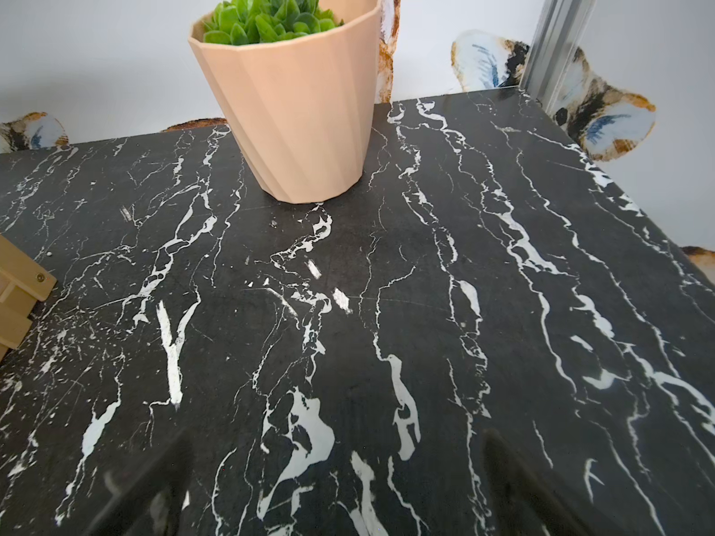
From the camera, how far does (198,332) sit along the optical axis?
200mm

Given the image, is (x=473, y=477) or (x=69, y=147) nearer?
(x=473, y=477)

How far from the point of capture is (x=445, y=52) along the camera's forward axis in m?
0.390

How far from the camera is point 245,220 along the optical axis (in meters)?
0.265

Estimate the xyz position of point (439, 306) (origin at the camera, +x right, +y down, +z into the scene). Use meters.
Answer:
(0.054, 0.024, 0.204)

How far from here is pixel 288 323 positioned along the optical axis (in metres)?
0.201

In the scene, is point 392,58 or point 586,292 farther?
point 392,58

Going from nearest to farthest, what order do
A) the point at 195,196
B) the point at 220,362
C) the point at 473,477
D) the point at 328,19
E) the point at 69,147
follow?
the point at 473,477 < the point at 220,362 < the point at 328,19 < the point at 195,196 < the point at 69,147

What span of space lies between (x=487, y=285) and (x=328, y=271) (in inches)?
4.44

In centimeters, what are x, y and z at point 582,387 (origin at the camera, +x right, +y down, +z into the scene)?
(12.1, 6.1, 17.0)

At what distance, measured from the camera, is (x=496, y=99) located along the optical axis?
37.3 centimetres

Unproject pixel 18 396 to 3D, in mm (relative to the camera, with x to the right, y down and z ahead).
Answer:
(-220, 78, 178)

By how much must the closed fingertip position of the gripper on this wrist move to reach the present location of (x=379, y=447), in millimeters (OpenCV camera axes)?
(16, 35, 61)

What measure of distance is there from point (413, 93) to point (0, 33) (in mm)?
499

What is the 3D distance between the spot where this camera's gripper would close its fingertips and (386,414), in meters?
0.077

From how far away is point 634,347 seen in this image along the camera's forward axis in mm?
183

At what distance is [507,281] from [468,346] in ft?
0.190

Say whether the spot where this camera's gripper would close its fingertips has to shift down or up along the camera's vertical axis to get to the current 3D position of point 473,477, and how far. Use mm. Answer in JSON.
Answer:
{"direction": "down", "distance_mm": 42}

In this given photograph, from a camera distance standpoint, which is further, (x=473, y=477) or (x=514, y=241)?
(x=514, y=241)

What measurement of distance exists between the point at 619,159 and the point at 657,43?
9.1cm

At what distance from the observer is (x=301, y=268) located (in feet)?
0.751

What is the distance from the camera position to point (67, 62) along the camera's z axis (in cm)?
34.8

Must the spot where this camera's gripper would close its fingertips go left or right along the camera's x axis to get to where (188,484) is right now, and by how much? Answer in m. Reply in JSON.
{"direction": "left", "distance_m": 0.045}

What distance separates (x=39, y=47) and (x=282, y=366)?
1.559 feet

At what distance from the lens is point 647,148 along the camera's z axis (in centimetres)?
30.2

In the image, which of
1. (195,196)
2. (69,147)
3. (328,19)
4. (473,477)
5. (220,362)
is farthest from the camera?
(69,147)

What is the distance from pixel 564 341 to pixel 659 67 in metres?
0.271
